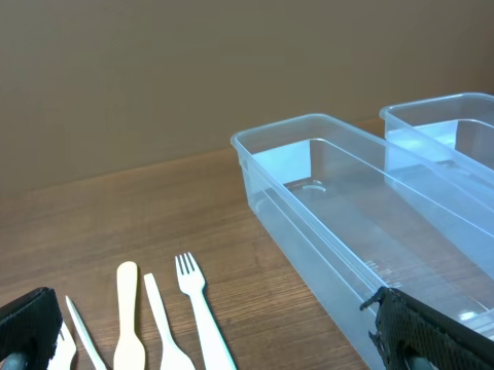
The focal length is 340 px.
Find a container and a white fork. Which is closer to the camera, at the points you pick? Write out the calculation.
Container: at (364, 216), depth ≈ 39.7 cm
White fork: at (195, 282), depth ≈ 34.7 cm
Depths: 34.7 < 39.7
Closer to the camera: white fork
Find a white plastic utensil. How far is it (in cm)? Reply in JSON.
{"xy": [172, 355], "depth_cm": 27.8}
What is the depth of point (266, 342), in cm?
27.5
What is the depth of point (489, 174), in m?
0.271
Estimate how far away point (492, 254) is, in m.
0.283
